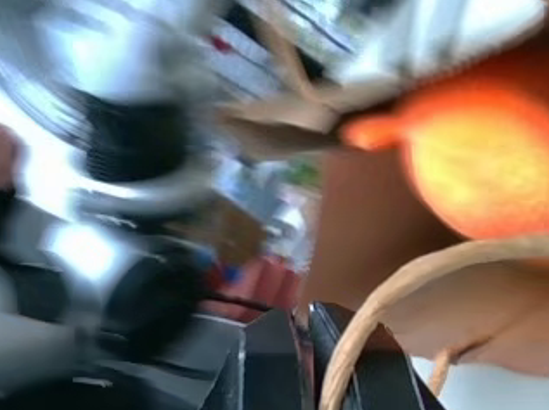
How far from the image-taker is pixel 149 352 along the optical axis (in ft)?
1.076

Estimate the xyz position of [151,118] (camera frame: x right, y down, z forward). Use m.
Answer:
(-0.053, -0.037, 0.299)

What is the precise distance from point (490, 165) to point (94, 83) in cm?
18.7

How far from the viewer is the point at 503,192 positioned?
0.158m

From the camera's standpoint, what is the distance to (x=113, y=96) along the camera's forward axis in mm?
294

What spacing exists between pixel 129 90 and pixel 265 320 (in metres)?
0.229

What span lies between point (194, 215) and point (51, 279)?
0.239 feet

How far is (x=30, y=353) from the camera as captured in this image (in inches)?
11.65

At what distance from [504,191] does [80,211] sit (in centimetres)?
22.1

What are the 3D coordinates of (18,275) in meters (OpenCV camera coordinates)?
(-0.114, 0.032, 0.299)

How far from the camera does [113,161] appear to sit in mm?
308

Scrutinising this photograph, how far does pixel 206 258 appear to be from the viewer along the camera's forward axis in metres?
0.339

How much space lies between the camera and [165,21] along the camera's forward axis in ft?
0.911

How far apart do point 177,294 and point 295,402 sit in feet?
0.872

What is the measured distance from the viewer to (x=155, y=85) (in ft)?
0.962

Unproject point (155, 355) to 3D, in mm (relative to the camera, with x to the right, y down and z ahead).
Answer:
(-59, 75, 331)

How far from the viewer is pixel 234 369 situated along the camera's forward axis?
72 mm
